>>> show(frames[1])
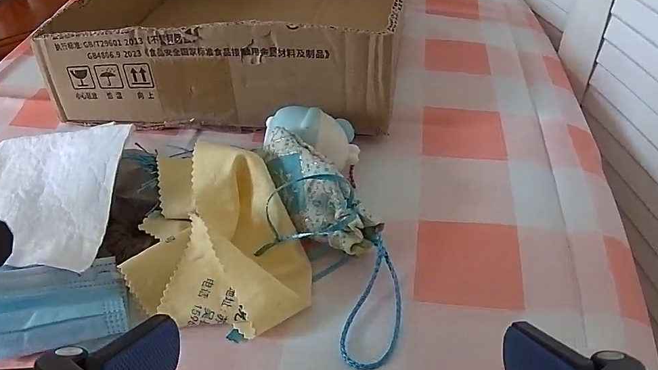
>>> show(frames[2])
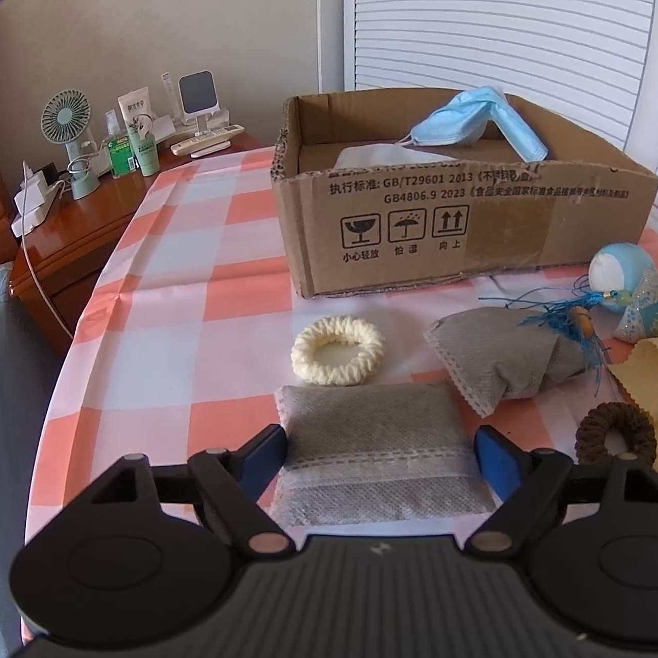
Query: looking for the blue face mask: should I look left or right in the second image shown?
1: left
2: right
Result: 2
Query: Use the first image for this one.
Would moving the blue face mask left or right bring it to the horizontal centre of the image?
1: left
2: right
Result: 2
